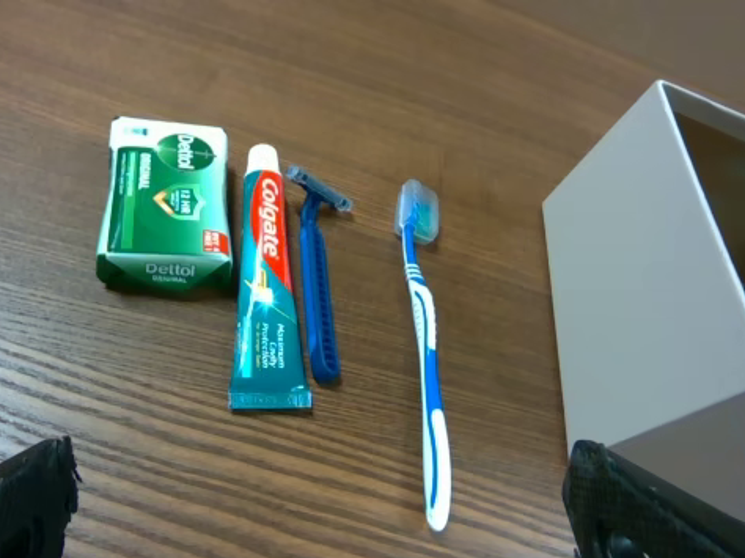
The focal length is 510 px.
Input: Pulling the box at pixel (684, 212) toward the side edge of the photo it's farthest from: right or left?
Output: Left
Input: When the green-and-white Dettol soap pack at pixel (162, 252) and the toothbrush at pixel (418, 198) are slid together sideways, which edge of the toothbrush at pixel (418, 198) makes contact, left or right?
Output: Left
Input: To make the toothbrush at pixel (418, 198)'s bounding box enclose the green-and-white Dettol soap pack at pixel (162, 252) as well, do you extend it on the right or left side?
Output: Left
